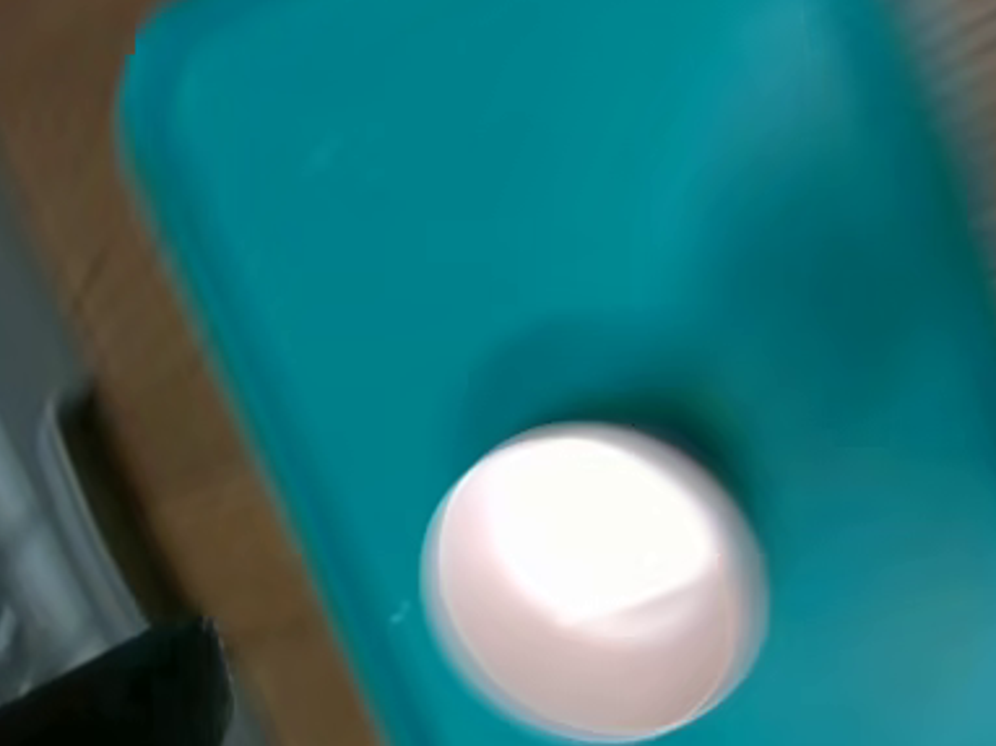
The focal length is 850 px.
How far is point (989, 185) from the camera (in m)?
0.29
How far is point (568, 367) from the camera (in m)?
0.34
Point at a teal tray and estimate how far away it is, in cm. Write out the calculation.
Location: (539, 146)
Edge pixels: (285, 508), (978, 245)
Size in the image = sqrt((978 - 285)^2 + (508 - 245)^2) = 741 px
Actual size ≈ 30.9 cm
Depth = focal length * actual size / size in the image = 850 * 30.9 / 741 = 35.4 cm
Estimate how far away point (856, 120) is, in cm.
29.5
